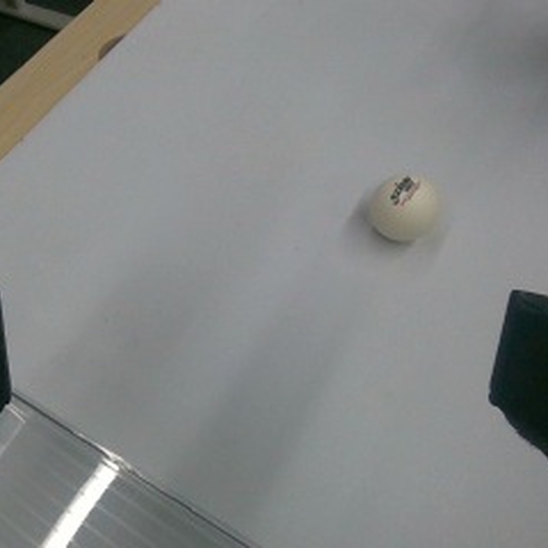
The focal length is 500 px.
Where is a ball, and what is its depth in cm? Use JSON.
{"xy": [405, 206], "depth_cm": 28.5}
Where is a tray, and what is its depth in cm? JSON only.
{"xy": [67, 489], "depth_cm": 26.6}
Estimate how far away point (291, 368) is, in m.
0.285
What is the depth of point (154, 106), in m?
0.419
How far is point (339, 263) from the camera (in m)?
0.316
